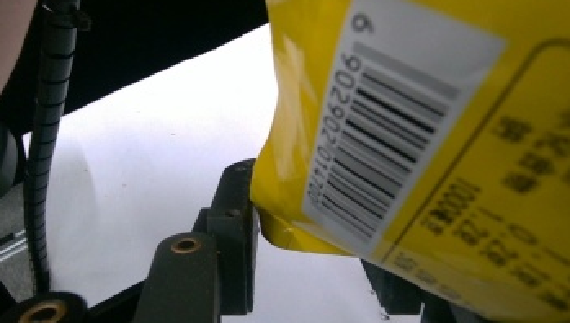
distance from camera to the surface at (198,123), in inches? 12.5 inches
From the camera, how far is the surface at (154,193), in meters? 0.270 meters
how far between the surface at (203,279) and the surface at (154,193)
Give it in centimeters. 22.5 centimeters
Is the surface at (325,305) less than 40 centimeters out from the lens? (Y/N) Y
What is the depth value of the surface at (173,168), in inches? 11.2 inches
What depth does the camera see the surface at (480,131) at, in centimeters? 4.0 centimeters
